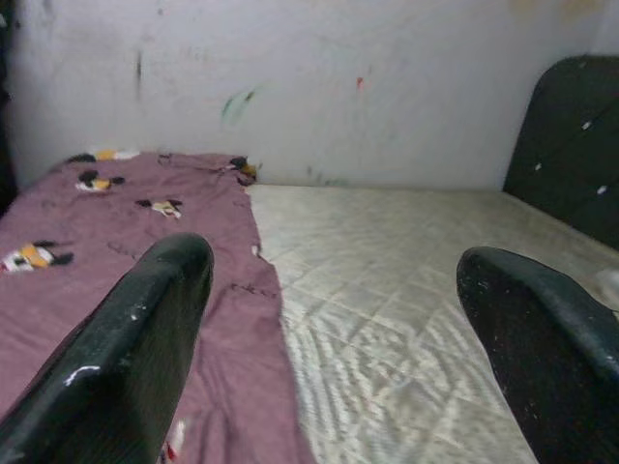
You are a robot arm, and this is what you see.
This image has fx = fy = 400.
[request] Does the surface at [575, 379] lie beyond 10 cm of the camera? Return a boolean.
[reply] False
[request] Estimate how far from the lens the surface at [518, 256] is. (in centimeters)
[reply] About 8.5 cm.
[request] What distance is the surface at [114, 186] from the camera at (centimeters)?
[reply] About 106.9 cm.
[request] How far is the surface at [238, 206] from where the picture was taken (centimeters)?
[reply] About 110.7 cm.
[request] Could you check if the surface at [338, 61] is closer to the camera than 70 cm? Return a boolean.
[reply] False
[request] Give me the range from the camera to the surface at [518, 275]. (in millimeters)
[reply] About 78 mm.
